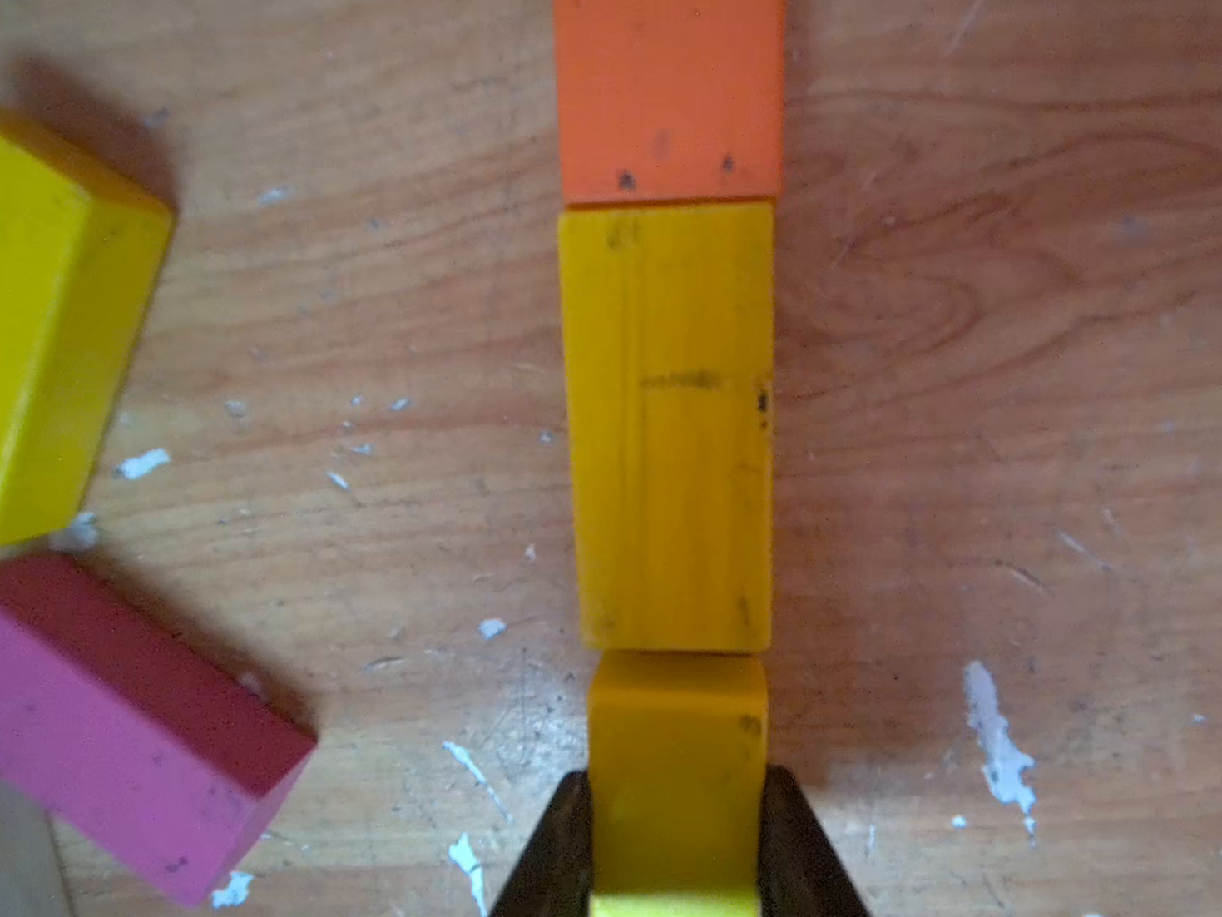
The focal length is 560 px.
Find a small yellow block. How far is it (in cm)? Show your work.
Position in the image: (676, 707)
Opposite edges: (593, 822), (759, 824)
Apparent size = √((759 − 593)² + (824 − 822)²) = 166 px
Real size ≈ 2.5 cm
Distance from the camera = focal length × real size ÷ apparent size = 560 × 2.5 ÷ 166 = 8.4 cm
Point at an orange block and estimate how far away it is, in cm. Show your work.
Position in the image: (671, 66)
Opposite edges: (558, 99), (782, 99)
Apparent size = 782 − 558 = 224 px
Real size ≈ 2.8 cm
Distance from the camera = focal length × real size ÷ apparent size = 560 × 2.8 ÷ 224 = 7.0 cm
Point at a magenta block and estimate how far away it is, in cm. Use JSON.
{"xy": [56, 686], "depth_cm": 9.5}
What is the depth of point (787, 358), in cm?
9.0
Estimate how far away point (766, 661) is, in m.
0.100
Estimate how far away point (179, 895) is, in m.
0.100
